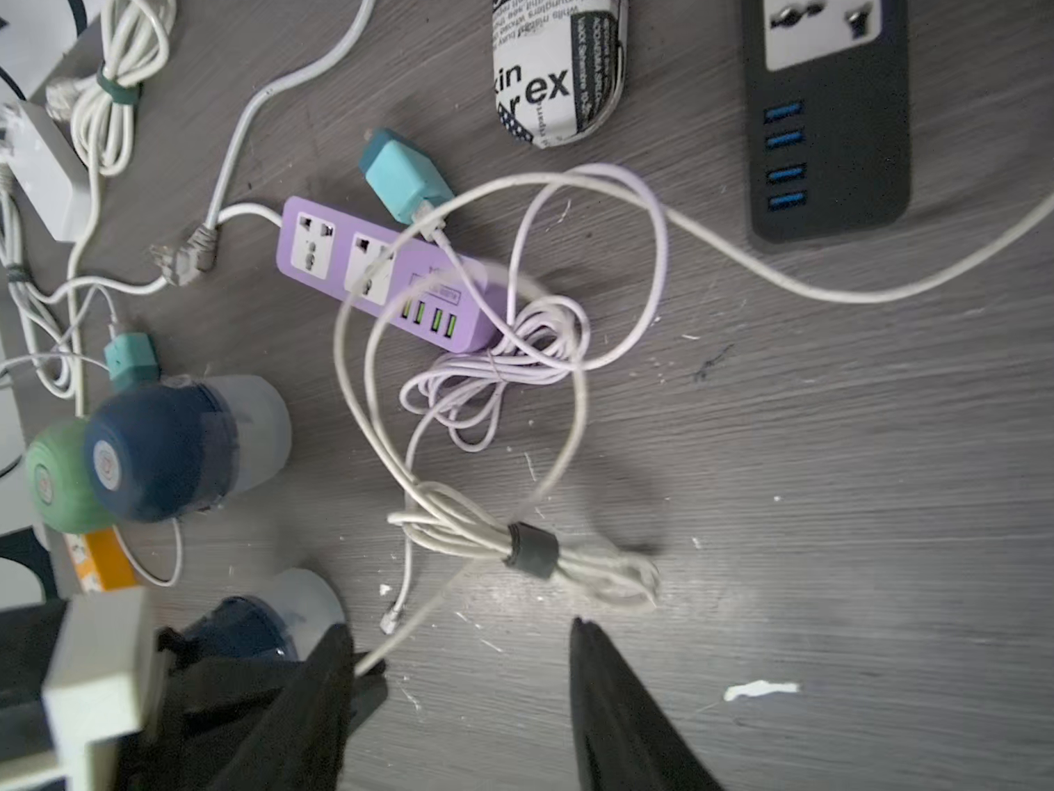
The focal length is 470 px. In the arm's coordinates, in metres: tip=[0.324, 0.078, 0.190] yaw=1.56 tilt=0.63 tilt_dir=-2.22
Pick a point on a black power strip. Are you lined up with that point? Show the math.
Black power strip: at (822, 6)
Spot straight below the gripper: (644, 450)
Offset right in the picture ≈ 0.061 m
Offset up in the picture ≈ 0.169 m
Picture right, in the arm's axes = (cos(yaw), sin(yaw)) = (cos(1.56), sin(1.56)) = (0.011, 1.000)
Picture up, in the arm's axes = (-sin(yaw), cos(yaw)) = (-1.000, 0.011)
Move = offset right × picture right + offset up × picture up = 0.061 × (0.011, 1.000) + 0.169 × (-1.000, 0.011) = (-0.168, 0.063) m
Target = tip + move = (0.324, 0.078) + (-0.168, 0.063) = (0.156, 0.141) m
Distance to move = √((-0.168)² + 0.063²) = 0.179 m
Lined up (within 0.02 m)? 0.179 ≥ 0.02, so no
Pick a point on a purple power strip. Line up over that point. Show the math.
Purple power strip: at (331, 244)
Spot straight below the gripper: (644, 450)
Offset right in the picture ≈ -0.188 m
Offset up in the picture ≈ 0.107 m
Picture right, in the arm's axes = (cos(yaw), sin(yaw)) = (cos(1.56), sin(1.56)) = (0.011, 1.000)
Picture up, in the arm's axes = (-sin(yaw), cos(yaw)) = (-1.000, 0.011)
Move = offset right × picture right + offset up × picture up = -0.188 × (0.011, 1.000) + 0.107 × (-1.000, 0.011) = (-0.109, -0.187) m
Target = tip + move = (0.324, 0.078) + (-0.109, -0.187) = (0.215, -0.109) m
Distance to move = √((-0.109)² + (-0.187)²) = 0.216 m
Lined up before moving (within 0.02 m)? 0.216 ≥ 0.02, so no
